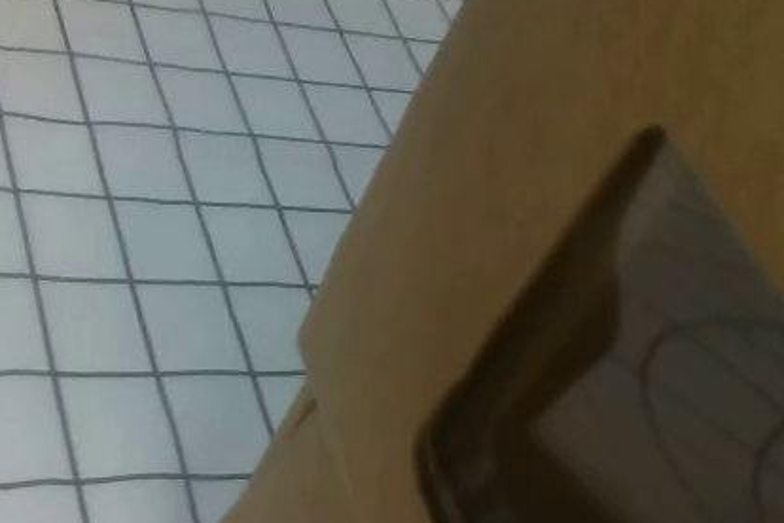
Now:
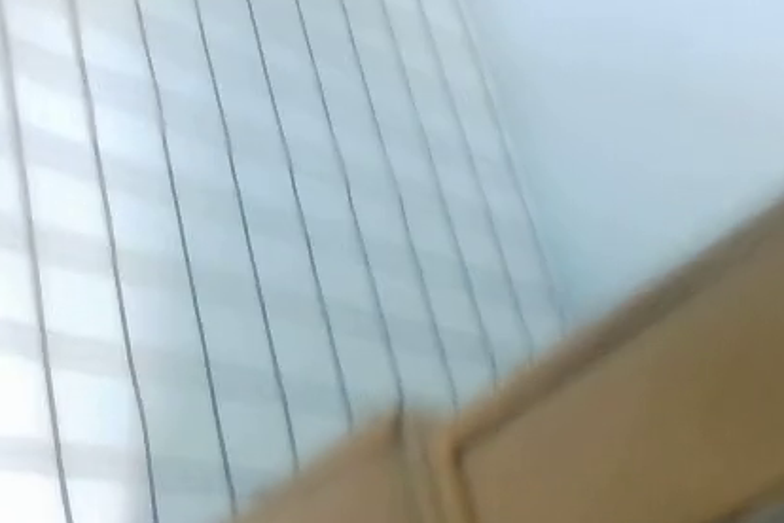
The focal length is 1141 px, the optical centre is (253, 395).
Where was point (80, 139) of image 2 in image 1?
[75, 152]
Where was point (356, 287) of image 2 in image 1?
hidden
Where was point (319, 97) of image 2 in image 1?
[353, 59]
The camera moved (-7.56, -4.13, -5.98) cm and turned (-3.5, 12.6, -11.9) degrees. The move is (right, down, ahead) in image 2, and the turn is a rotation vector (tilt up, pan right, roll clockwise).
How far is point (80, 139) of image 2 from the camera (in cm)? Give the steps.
In image 1: (75, 152)
Lens distortion: small
With the camera's turn undone = (75, 152) rotated by (3.5, -12.6, 11.9) degrees = (-132, 1)
Disparity in x = -132 − 80 = -212 px
Pixels from centre = -132 − 253 = -385 px
Depth = (focal length × move right − pixels from centre × move ahead) ÷ disparity = (1141 × (-7.56) − (-385) × (-5.98)) ÷ (-212) = (-8625.96 − 2302.3) ÷ (-212) = -10928.26 ÷ (-212) = 51.5 cm
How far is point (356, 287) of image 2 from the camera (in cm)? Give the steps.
In image 1: hidden, so can't triangulate
Depth ≈ 58.7 cm
